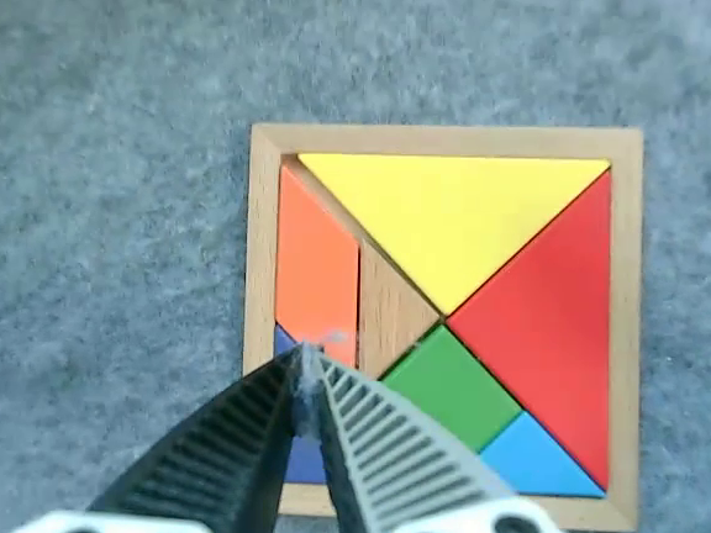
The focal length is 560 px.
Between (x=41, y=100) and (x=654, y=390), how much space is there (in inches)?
8.78

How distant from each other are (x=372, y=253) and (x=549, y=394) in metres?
0.069

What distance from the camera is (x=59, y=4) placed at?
189mm

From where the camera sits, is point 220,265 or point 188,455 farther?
point 220,265

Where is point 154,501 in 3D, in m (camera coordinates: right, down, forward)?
(-0.029, 0.034, 0.080)

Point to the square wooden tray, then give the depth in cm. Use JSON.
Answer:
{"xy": [441, 135], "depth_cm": 17.6}

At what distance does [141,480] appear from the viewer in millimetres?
83

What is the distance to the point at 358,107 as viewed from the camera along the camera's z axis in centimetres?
18.6

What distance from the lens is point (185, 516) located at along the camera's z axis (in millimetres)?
77

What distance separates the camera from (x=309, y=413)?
0.119m

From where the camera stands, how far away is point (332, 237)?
177mm

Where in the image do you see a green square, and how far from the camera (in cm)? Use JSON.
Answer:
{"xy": [448, 390], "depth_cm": 17.1}

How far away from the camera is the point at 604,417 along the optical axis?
170 millimetres

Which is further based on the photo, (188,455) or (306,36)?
(306,36)

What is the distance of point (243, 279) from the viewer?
0.183 m

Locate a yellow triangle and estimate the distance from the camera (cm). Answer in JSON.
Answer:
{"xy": [453, 205], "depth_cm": 17.4}

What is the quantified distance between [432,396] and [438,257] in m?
0.043

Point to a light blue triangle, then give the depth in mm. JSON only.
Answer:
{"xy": [533, 458], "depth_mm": 169}

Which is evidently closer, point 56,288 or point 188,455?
point 188,455

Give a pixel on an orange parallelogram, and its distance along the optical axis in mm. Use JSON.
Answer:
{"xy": [316, 267], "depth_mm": 176}

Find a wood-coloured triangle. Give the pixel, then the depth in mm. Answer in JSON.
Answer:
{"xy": [389, 309], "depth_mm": 176}

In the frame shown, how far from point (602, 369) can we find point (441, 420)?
0.168 feet

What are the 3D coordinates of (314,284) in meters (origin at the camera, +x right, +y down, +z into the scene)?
(-0.013, 0.006, 0.176)
